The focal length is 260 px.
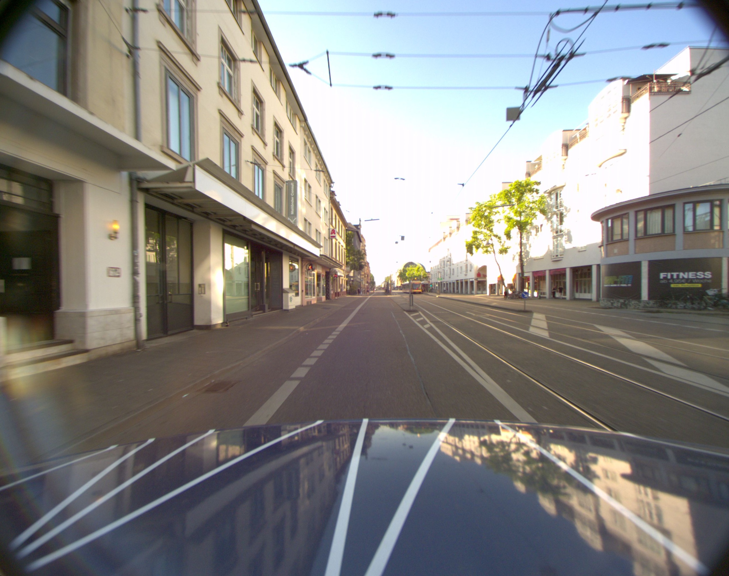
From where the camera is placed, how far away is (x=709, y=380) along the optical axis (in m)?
6.32

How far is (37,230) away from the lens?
15.0 ft

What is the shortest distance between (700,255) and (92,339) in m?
25.1

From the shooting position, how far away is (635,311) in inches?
610

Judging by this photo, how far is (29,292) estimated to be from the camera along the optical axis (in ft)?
15.3

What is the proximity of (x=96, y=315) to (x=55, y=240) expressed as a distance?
1519 mm

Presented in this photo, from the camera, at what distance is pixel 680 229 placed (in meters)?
14.2

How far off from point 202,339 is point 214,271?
7.61 ft

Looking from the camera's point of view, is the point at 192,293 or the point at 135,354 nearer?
the point at 135,354

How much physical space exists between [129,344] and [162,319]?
5.54 ft

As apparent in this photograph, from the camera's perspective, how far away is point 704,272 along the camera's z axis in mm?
13722

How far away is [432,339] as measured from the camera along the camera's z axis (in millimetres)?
11283

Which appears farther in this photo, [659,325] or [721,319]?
[659,325]

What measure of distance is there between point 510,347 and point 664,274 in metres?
12.7

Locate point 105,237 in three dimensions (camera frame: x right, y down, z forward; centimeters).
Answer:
(-528, -108, 518)

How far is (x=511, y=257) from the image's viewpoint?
34565mm

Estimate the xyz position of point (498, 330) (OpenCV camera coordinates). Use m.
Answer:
(7.40, 2.21, 14.29)

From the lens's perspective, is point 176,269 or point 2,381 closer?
point 2,381

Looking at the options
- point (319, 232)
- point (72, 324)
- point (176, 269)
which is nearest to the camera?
point (72, 324)

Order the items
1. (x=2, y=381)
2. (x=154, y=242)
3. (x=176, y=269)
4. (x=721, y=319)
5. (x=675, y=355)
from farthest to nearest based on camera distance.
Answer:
(x=721, y=319)
(x=675, y=355)
(x=176, y=269)
(x=154, y=242)
(x=2, y=381)

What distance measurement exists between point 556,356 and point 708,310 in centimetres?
1313

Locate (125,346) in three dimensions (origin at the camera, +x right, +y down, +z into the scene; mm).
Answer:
(-5212, 1213, 5552)

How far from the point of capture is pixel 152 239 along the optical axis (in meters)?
8.37
